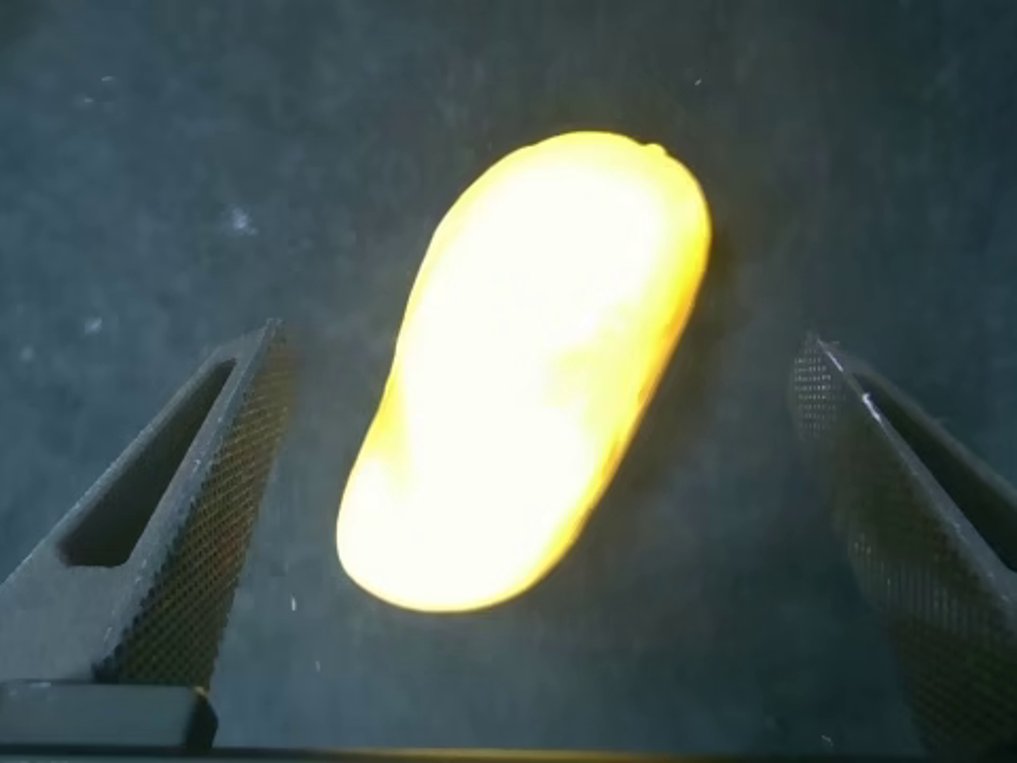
(1) How far from the camera would you say the yellow fruit located at (524, 371) is, in centimeters? Just the number.
Solution: 13.4
(2) I need the width of the yellow fruit located at (524, 371). Give it in centimeters. Just the number.
Solution: 5.4
(3) What's the end-to-end length of the yellow fruit located at (524, 371), in centimeters? Just the number.
Solution: 11.0
